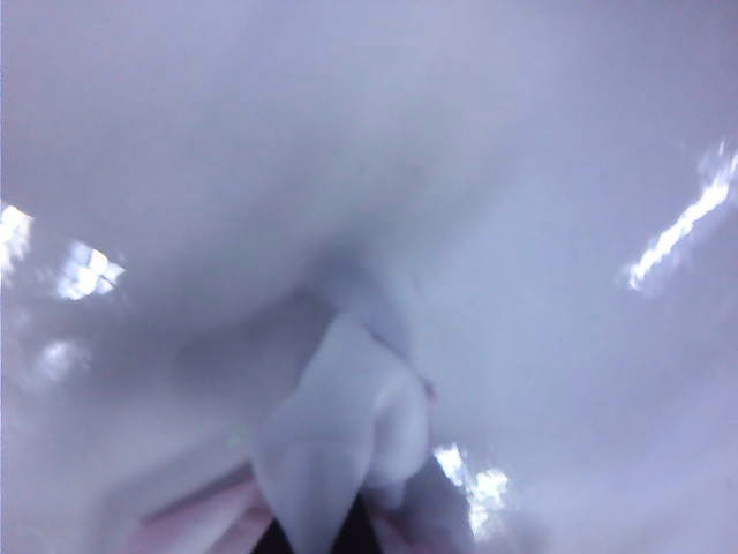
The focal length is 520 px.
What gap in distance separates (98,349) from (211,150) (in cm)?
4.7

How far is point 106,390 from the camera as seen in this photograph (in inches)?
4.09

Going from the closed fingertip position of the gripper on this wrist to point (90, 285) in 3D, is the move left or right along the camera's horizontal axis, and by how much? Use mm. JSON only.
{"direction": "left", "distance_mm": 41}

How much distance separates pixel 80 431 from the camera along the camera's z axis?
0.107m

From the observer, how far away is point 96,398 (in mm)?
104

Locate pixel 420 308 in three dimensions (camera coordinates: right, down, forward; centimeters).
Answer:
(0.9, 0.6, 10.1)

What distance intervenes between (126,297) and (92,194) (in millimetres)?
21

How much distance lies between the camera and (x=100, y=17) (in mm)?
68

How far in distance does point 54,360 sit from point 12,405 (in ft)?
0.043

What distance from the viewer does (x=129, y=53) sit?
7.1 cm

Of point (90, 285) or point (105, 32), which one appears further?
point (90, 285)

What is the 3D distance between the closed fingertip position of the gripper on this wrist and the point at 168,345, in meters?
0.039

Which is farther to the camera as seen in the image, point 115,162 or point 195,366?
point 195,366

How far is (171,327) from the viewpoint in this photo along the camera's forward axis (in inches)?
3.90

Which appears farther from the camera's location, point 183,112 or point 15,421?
point 15,421

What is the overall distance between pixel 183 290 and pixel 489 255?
55 mm

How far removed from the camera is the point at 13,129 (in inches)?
2.89

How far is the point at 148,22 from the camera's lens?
0.069 m

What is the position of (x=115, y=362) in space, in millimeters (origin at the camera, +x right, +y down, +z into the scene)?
(-50, 17, 102)

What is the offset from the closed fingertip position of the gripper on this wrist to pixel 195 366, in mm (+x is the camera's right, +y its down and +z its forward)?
(-27, -19, 9)

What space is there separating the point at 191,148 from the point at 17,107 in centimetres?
2.3

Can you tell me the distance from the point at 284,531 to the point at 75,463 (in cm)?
5.8

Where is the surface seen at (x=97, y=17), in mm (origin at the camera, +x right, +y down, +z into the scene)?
(-36, -33, 68)

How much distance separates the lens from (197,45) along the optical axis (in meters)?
0.071
